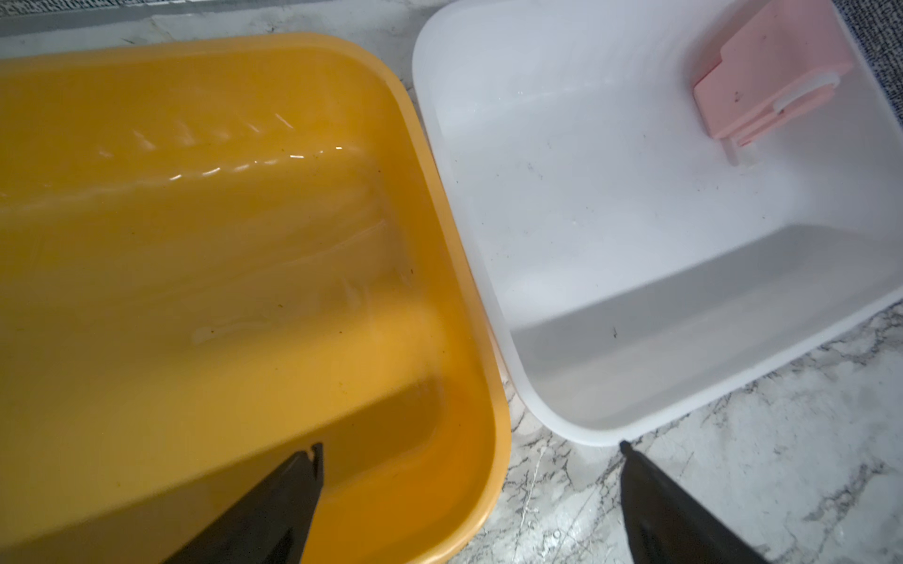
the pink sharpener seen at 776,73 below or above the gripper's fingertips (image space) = above
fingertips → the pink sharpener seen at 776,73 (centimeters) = 32
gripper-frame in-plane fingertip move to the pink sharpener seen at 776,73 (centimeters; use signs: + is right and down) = 22, -11
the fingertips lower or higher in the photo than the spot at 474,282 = lower
